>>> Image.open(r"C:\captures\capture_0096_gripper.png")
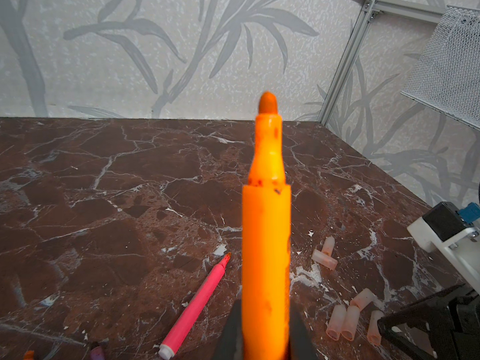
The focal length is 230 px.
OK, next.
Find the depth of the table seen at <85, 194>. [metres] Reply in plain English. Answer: 0.345 m from the camera.
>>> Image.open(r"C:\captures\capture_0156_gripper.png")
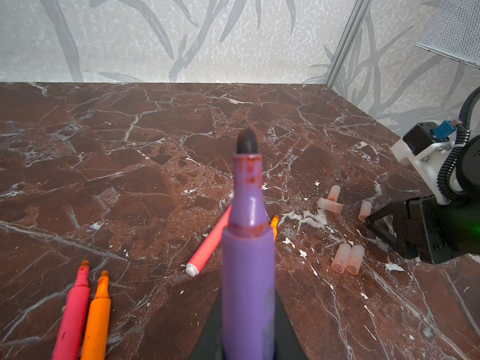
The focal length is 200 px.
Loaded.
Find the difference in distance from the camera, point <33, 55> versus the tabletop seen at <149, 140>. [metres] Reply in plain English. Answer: Estimated 0.060 m.
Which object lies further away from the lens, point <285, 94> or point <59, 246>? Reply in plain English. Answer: It's point <285, 94>.
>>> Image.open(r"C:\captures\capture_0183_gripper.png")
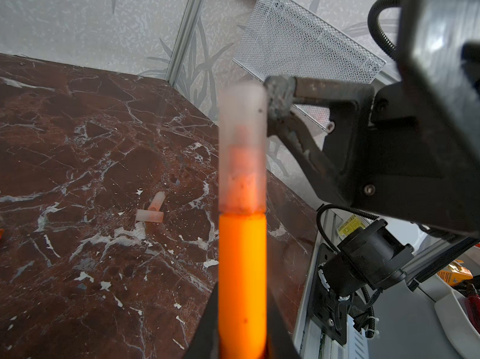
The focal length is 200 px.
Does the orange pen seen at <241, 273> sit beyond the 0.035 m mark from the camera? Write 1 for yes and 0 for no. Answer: 1
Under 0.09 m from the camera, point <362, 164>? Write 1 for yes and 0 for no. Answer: 0
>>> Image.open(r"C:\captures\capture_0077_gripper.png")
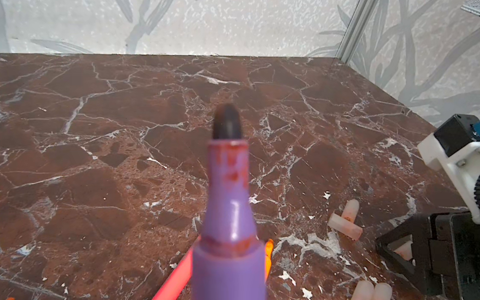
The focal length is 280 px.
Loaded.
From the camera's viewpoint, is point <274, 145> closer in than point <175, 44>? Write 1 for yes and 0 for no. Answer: 1
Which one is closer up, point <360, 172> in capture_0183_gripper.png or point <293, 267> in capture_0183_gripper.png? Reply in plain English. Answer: Point <360, 172> in capture_0183_gripper.png is closest.
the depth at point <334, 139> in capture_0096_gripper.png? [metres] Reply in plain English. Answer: About 0.720 m.
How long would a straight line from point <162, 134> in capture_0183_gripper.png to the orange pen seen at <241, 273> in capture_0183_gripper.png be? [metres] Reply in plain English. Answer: I'd say 0.487 m.
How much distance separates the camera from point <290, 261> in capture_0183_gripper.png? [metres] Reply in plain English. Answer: The depth is 0.399 m.
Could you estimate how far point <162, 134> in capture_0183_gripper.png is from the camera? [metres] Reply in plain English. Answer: 0.490 m.
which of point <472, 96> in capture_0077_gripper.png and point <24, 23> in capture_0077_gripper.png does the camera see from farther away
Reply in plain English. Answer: Point <472, 96> in capture_0077_gripper.png, by depth.
